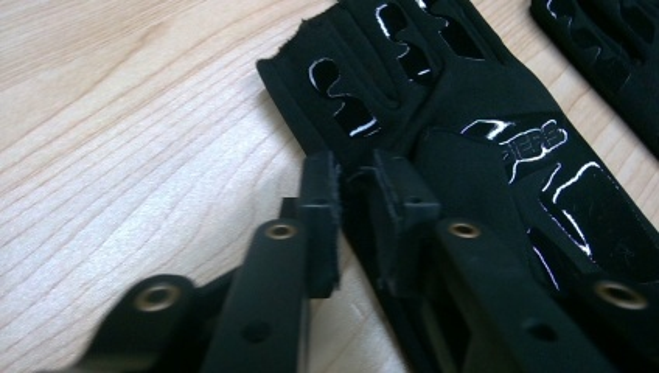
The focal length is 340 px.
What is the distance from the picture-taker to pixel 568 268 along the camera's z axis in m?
0.10

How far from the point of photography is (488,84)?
129mm

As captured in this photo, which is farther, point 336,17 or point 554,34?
point 554,34

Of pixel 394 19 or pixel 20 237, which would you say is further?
pixel 394 19

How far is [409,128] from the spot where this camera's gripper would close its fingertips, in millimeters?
28

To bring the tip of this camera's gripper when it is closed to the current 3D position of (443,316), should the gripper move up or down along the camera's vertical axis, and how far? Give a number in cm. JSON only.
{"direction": "down", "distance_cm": 2.5}

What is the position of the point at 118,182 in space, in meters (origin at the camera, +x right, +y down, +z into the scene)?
(-0.065, -0.001, 0.104)

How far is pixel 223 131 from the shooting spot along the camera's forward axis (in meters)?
0.12

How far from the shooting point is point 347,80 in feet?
0.38

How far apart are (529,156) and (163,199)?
12.4 centimetres

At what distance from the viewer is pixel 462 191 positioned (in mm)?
109

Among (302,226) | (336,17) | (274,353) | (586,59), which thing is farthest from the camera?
(586,59)

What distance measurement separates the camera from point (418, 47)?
0.424 ft

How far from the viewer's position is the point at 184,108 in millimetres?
116

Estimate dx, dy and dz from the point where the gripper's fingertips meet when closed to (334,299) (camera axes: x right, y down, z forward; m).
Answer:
(-0.008, 0.032, -0.009)

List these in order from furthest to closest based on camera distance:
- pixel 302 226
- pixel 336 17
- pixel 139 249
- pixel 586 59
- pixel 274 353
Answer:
pixel 586 59 → pixel 336 17 → pixel 139 249 → pixel 302 226 → pixel 274 353

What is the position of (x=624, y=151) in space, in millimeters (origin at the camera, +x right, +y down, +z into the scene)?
(130, -16, 148)

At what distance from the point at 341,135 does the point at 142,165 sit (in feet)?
0.21

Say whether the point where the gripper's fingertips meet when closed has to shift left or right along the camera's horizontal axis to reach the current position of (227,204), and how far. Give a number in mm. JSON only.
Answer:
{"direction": "left", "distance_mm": 42}

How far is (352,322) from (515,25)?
158 mm

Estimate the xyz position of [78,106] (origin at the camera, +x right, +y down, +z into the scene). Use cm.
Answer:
(-8.3, -2.6, 11.0)

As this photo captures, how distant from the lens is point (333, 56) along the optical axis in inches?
4.65

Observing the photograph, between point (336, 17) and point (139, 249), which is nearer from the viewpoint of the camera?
point (139, 249)

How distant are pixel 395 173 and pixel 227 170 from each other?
55 millimetres

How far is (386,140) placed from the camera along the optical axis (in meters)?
0.11
